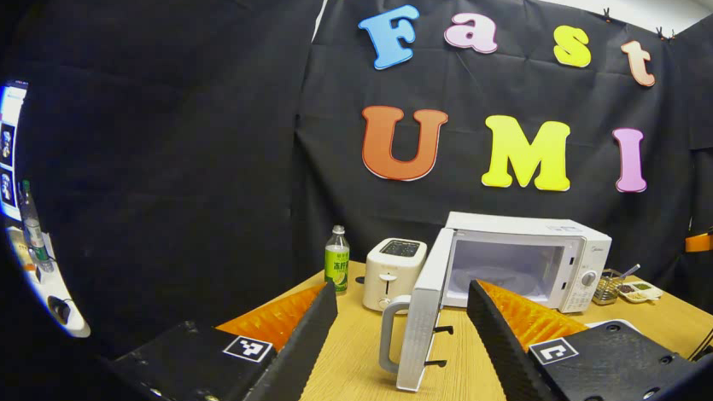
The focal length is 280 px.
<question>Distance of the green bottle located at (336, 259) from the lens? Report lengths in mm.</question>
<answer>649 mm</answer>
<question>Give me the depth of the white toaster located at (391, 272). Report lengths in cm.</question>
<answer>56 cm</answer>
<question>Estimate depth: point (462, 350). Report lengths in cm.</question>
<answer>42 cm</answer>
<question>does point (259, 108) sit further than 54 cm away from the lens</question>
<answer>Yes</answer>
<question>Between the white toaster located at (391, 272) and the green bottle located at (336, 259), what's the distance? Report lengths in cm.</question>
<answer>15 cm</answer>
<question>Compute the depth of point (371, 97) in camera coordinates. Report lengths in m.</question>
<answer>0.96 m</answer>
